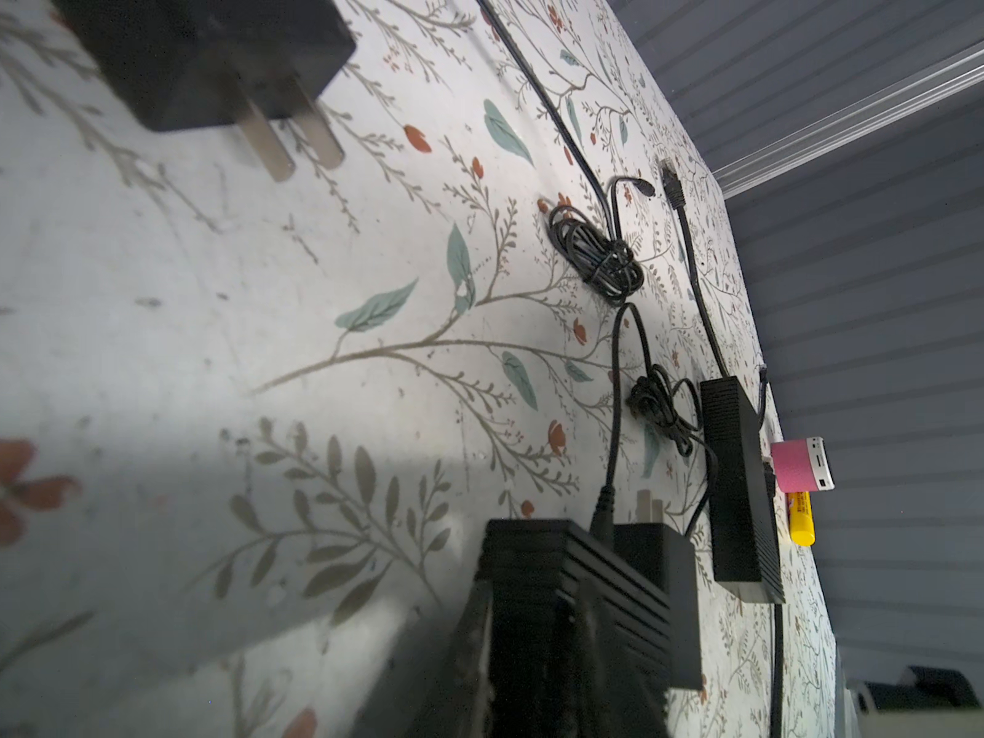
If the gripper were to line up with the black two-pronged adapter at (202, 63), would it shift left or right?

Left

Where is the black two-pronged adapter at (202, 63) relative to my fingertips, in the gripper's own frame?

Left: 5.1 cm, up: 9.9 cm, forward: 1.7 cm

